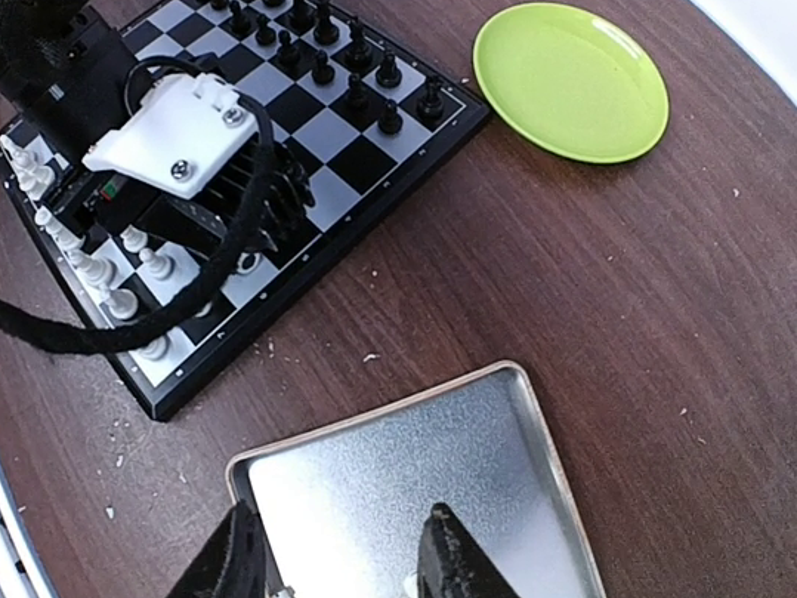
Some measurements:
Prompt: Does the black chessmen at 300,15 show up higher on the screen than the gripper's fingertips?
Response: yes

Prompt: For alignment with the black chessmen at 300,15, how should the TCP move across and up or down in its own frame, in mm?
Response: left 25; up 114

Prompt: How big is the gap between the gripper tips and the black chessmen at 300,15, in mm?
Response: 345

